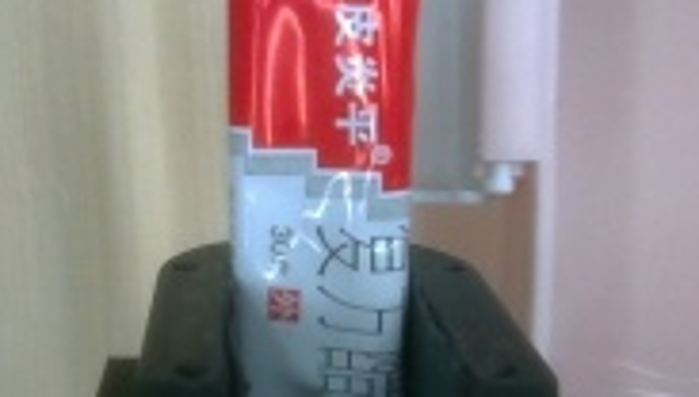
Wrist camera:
Q: Depth to the spot at (670, 146), please.
a: 18.8 cm b: 38.3 cm c: 54.8 cm d: 26.8 cm
A: d
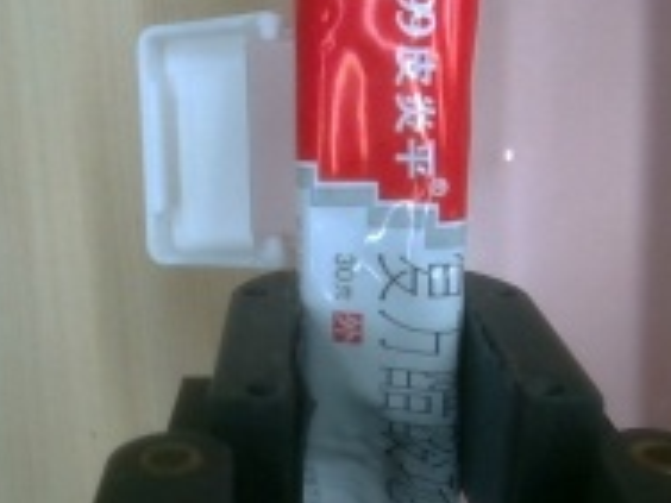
Q: Depth to the spot at (487, 105), please.
a: 26.1 cm b: 40.6 cm
A: a
